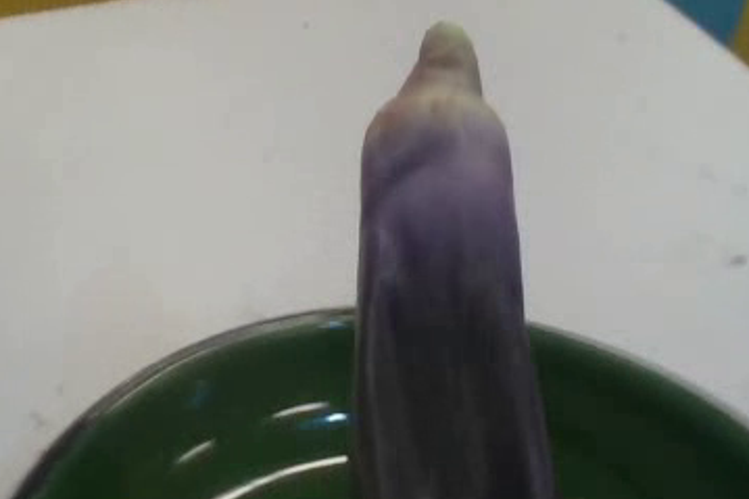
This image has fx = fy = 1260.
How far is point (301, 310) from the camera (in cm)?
40.7
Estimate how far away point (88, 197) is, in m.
0.44
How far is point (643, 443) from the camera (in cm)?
34.7
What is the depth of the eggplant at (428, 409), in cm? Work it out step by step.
Actual span ~ 2.5 cm
Opposite edges: (355, 421), (538, 392)
Apparent span = sqrt((538 - 355)**2 + (421 - 392)**2) = 185 px
Depth = focal length * actual span / apparent span = 1260 * 2.5 / 185 = 17.0 cm
